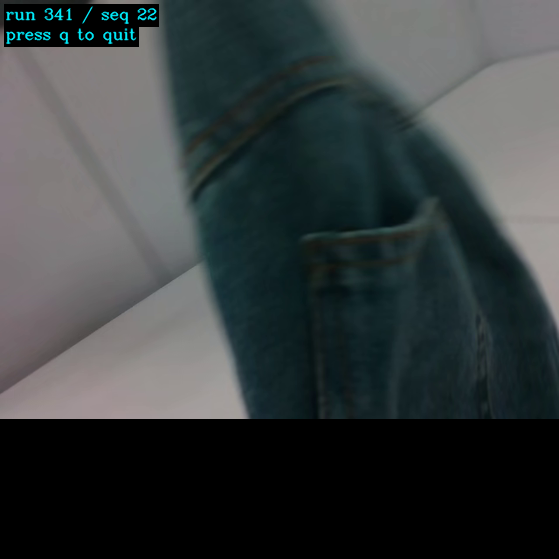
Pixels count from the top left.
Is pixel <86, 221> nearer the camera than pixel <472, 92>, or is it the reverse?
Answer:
pixel <86, 221>
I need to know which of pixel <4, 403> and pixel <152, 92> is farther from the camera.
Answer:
pixel <152, 92>
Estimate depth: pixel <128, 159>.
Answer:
66.9 centimetres
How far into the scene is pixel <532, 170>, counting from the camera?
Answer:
55.7 centimetres
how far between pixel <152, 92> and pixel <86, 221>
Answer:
18.2 centimetres
